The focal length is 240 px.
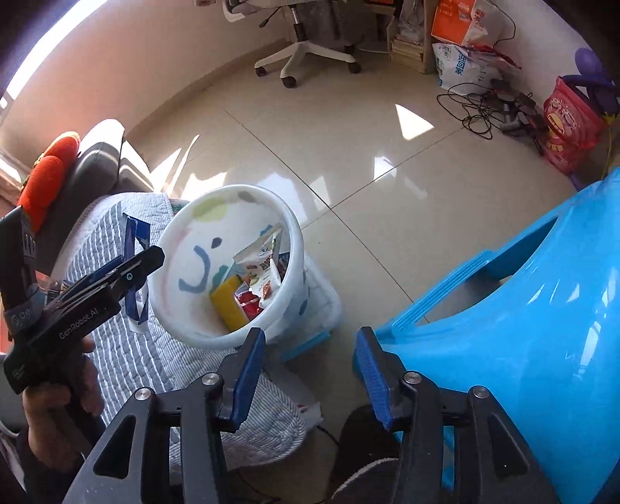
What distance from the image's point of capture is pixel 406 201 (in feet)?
1.824

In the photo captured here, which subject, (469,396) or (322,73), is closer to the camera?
(469,396)

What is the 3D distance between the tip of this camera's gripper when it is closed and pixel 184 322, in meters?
0.192

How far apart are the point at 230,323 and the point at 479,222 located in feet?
2.015

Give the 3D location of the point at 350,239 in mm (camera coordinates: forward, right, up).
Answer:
(553, 91, 78)

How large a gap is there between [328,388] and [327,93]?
1030 millimetres

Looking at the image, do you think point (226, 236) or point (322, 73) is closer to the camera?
point (226, 236)

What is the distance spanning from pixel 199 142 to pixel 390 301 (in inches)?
37.84

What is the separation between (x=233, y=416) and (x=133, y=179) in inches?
31.28

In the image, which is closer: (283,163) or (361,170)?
(361,170)

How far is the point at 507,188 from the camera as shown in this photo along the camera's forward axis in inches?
20.03

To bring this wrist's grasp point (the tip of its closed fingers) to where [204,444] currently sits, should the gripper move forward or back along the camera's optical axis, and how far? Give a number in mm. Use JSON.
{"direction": "back", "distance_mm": 82}

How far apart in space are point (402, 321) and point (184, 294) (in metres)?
0.310

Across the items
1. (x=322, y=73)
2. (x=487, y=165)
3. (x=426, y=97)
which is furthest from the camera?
(x=322, y=73)

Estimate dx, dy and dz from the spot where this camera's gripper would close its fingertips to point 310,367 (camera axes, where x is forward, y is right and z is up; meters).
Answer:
(0.346, -0.002, -0.163)

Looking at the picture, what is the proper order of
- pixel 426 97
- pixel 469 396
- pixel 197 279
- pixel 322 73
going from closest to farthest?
pixel 469 396 < pixel 197 279 < pixel 426 97 < pixel 322 73

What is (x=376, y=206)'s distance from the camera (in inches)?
22.35

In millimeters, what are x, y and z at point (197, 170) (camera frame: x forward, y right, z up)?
(764, -428, 382)

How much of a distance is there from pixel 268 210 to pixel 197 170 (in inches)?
27.31

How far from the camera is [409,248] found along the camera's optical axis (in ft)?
1.696

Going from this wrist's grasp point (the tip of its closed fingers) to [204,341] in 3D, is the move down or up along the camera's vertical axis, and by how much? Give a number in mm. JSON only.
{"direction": "down", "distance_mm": 28}

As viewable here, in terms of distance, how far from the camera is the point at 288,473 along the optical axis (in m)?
0.399

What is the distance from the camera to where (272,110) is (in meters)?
0.801

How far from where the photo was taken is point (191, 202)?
26.4 cm

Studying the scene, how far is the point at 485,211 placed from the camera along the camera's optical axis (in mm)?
505

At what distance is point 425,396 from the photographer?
65 millimetres

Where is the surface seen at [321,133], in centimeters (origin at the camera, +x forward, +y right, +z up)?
(69.4, 3.2, 45.8)
